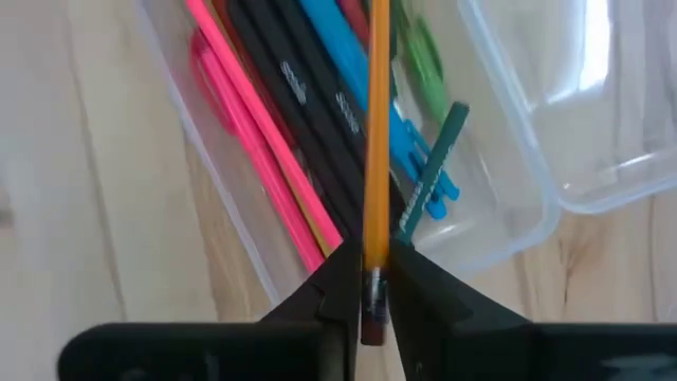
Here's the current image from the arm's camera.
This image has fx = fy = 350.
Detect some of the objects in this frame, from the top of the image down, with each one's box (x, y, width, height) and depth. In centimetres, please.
blue pen: [298, 0, 161, 219], 15.9 cm
clear plastic container: [458, 0, 219, 213], 18.0 cm
clear plastic container: [139, 0, 421, 304], 17.9 cm
pink pen: [186, 0, 156, 249], 15.5 cm
green pen: [391, 0, 58, 125], 16.8 cm
black pen: [226, 0, 136, 237], 15.5 cm
red pen: [212, 0, 84, 148], 15.6 cm
black pen: [235, 0, 129, 206], 15.1 cm
pink pen: [191, 30, 133, 243], 15.9 cm
green pen: [397, 102, 73, 142], 15.5 cm

